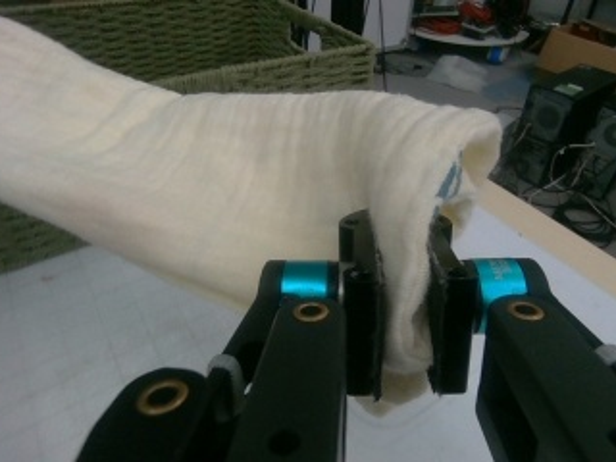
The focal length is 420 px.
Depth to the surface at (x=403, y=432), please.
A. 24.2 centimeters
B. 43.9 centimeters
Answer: A
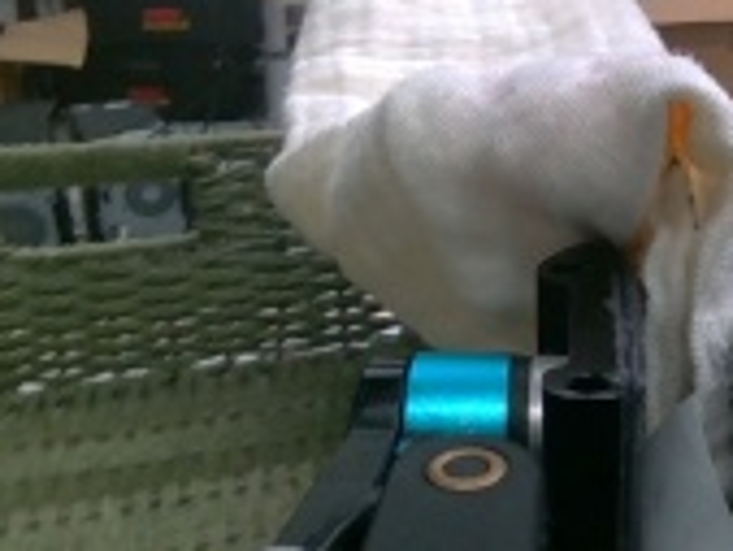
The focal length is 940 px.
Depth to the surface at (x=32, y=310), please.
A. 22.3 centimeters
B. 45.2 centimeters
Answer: B
